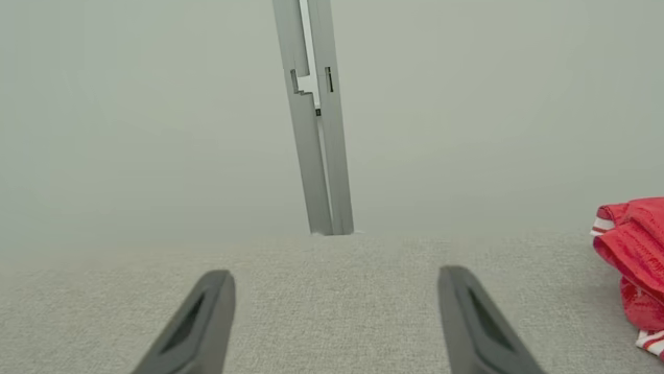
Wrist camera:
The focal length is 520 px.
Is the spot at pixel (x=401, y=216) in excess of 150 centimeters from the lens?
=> no
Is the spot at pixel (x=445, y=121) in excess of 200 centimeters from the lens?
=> no
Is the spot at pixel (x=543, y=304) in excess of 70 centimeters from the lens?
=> no
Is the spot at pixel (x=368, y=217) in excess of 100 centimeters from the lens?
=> no
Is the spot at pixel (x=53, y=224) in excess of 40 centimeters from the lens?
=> yes
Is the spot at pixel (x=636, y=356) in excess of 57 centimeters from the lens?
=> no
